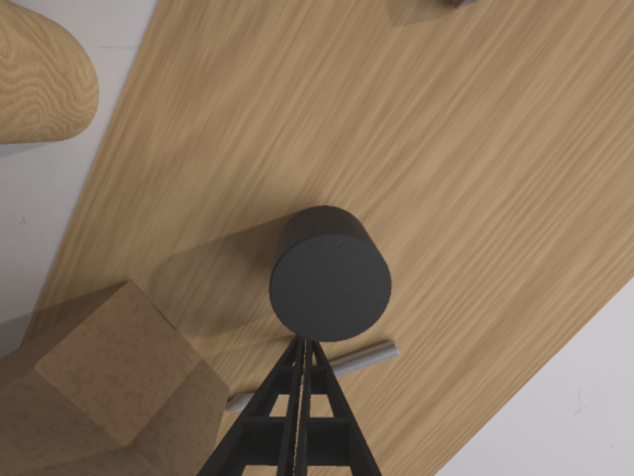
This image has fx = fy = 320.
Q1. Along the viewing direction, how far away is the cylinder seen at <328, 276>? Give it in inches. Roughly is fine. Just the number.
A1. 4

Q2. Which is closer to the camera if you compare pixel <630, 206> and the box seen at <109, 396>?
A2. box seen at <109, 396>

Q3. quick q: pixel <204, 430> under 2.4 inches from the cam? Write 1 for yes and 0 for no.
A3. 0

